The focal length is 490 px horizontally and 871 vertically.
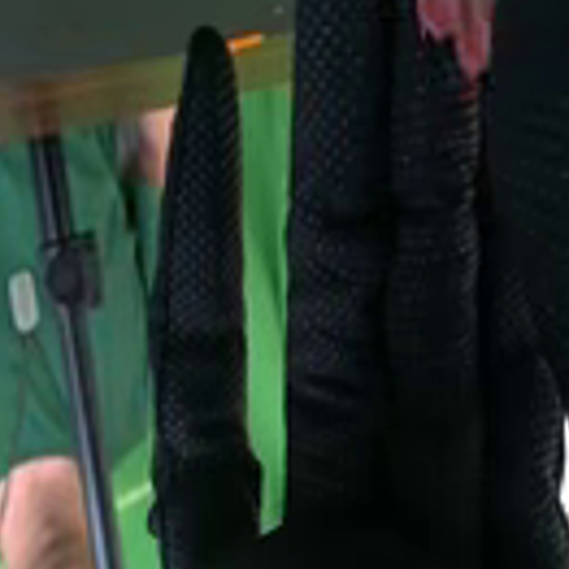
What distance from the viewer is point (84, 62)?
0.752 feet

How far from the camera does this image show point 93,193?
0.792 metres

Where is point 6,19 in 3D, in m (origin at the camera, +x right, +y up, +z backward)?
(-0.092, 0.050, -0.182)

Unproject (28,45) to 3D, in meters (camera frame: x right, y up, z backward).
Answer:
(-0.095, 0.051, -0.202)

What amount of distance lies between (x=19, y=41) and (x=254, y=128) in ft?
3.803

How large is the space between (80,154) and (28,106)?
527mm

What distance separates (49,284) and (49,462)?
1.499 ft

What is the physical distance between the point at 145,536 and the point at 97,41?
3.958 ft

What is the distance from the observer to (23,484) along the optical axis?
75.8cm

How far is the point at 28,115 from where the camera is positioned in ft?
1.009

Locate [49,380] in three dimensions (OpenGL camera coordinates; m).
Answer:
(-0.326, -0.076, -0.749)

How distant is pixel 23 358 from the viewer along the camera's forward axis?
735 millimetres

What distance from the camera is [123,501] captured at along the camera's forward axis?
1280 millimetres

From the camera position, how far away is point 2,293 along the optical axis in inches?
28.23

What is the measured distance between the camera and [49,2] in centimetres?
17.9

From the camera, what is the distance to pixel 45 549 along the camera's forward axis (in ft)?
2.447
